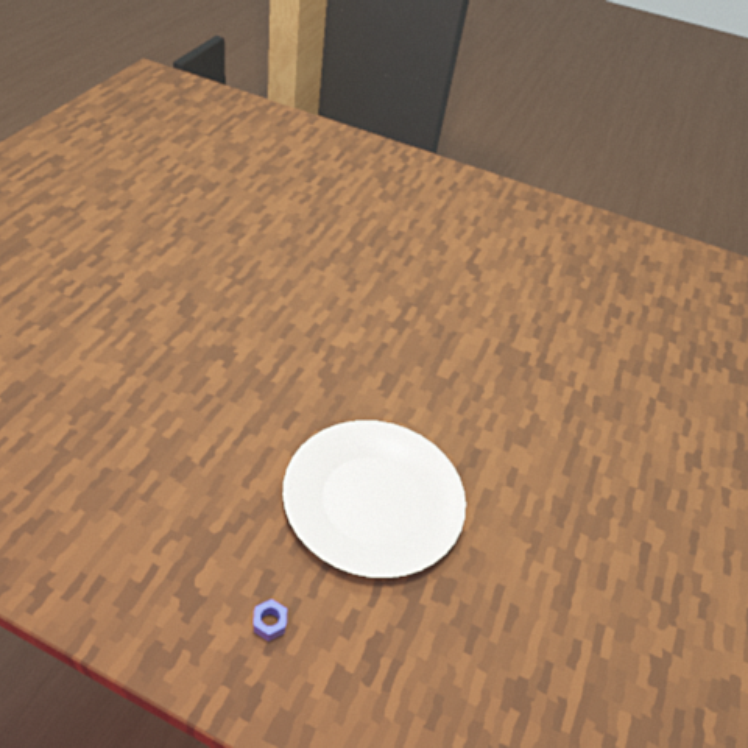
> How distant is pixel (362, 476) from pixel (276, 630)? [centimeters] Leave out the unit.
17.8
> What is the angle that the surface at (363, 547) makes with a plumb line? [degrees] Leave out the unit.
70
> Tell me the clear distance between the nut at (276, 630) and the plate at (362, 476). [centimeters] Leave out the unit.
5.5
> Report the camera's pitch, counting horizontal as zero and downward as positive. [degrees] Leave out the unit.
47
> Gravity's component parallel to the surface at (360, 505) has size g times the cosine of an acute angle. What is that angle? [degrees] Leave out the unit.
90
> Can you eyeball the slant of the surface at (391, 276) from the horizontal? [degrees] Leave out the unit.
0
